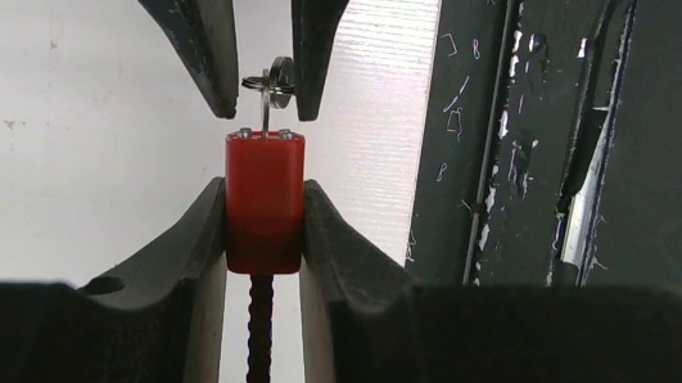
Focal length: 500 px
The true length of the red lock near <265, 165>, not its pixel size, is 3.1 centimeters.
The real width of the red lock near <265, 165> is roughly 1.7 centimeters.
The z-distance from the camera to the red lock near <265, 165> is 10.9 centimeters.
